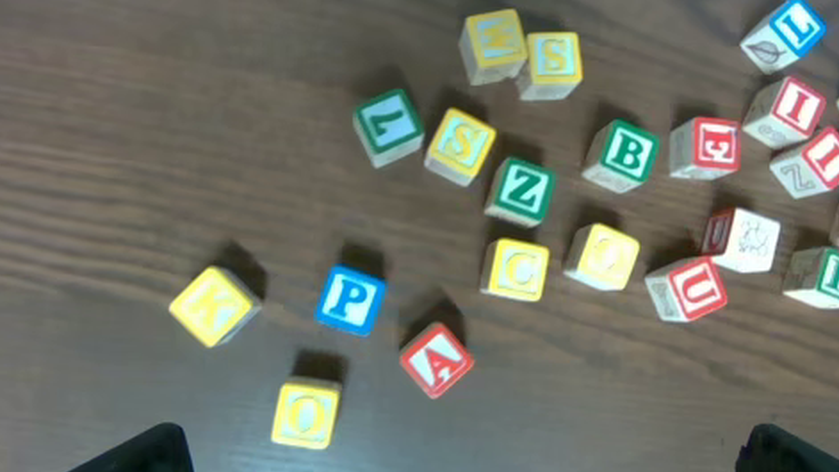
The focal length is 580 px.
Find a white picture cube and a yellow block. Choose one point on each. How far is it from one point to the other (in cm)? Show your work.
White picture cube: pixel (738, 243), depth: about 33.9 cm
Yellow block: pixel (303, 415), depth: about 29.7 cm
Difference across the image: about 26.0 cm
Depth difference = 33.9 - 29.7 = 4.2 cm
Total distance = sqrt(difference across the image^2 + depth difference^2) = sqrt(26.0^2 + 4.2^2) = 26.3 cm
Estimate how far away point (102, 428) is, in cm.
31.0
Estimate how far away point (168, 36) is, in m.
0.334
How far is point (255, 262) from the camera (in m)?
0.329
